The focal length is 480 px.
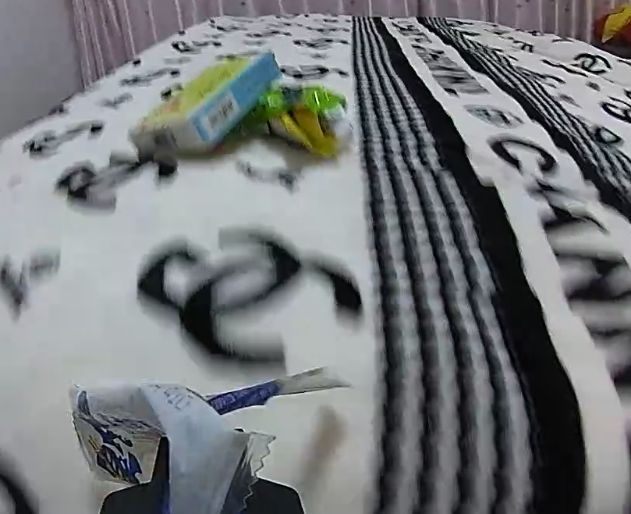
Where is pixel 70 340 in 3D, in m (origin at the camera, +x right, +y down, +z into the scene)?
(-0.127, 0.041, 0.224)

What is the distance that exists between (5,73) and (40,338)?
81.05 inches

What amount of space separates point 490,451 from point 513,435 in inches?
0.55

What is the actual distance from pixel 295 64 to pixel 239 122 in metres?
0.392

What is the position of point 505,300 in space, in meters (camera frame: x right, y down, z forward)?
(0.109, 0.020, 0.257)

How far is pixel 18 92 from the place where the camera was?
5.877ft

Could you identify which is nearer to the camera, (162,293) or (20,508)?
(20,508)

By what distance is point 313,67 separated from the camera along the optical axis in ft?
2.485

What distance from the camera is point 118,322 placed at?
233mm

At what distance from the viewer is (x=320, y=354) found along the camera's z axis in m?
0.220

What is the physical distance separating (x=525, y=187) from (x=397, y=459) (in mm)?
267

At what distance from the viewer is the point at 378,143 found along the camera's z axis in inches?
17.22

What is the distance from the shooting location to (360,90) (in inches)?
24.13

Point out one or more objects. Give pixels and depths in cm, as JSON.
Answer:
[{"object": "green-yellow wrapper", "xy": [305, 111], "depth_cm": 40.2}, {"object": "bed", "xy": [434, 261], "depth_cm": 27.8}]

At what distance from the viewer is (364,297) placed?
250mm

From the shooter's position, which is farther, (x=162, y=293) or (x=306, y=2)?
(x=306, y=2)

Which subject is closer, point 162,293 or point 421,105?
point 162,293

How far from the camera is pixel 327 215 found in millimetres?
318
